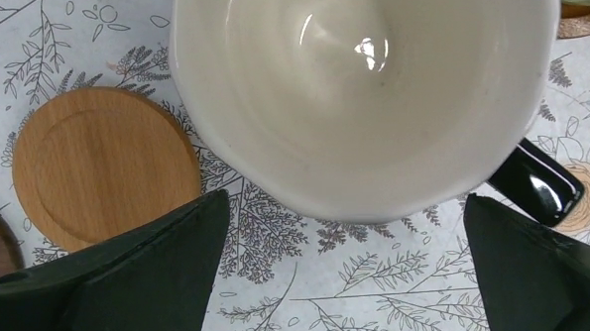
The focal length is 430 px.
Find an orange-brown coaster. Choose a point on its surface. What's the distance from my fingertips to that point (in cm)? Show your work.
Where the fingertips would meet: pixel (345, 206), depth ≈ 14.9 cm
Orange-brown coaster: pixel (106, 163), depth ≈ 20.9 cm
Forward = object depth - fingertip depth = 20.9 - 14.9 = 6.0 cm
Right of the fingertips ≈ -11.9 cm
Down from the fingertips ≈ -1.3 cm
Straight-line distance = sqrt(forward^2 + right^2 + down^2) = sqrt(6.0^2 + (-11.9)^2 + (-1.3)^2) = 13.4 cm
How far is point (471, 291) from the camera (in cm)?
23.8
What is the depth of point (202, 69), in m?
0.091
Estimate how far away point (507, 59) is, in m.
0.098
